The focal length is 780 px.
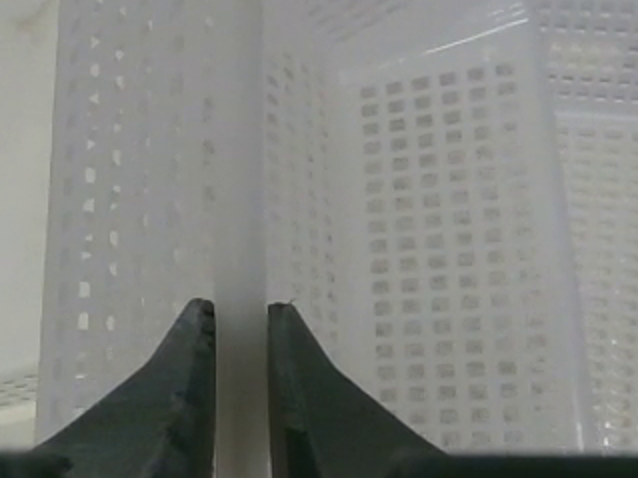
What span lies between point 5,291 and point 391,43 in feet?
0.88

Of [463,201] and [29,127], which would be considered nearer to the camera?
[463,201]

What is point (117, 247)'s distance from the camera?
0.20 m

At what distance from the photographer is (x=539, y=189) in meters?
0.32

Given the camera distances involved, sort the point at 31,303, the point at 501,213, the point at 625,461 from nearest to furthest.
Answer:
the point at 625,461 → the point at 501,213 → the point at 31,303

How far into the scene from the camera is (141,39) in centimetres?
21.0

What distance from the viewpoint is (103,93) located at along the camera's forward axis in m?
0.22

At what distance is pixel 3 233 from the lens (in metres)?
0.46

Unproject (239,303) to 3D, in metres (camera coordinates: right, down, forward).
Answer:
(-0.014, 0.011, 0.138)

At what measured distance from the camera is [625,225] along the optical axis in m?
0.48

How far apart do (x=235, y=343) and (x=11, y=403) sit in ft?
1.36

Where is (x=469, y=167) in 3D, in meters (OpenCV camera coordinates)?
(0.061, -0.030, 0.329)

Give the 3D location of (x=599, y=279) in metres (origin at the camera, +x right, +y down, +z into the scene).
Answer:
(0.164, 0.023, 0.473)

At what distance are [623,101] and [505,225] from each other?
21.2 centimetres

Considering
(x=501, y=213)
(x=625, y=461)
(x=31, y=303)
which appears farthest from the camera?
(x=31, y=303)

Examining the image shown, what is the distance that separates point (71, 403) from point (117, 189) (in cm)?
5.9

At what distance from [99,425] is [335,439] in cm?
2.6

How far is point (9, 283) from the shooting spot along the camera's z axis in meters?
0.45

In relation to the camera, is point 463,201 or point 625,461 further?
point 463,201

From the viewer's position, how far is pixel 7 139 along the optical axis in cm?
47.4

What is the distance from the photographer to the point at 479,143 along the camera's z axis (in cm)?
32.7

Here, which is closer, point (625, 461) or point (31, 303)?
point (625, 461)

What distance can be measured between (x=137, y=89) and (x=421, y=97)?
162mm
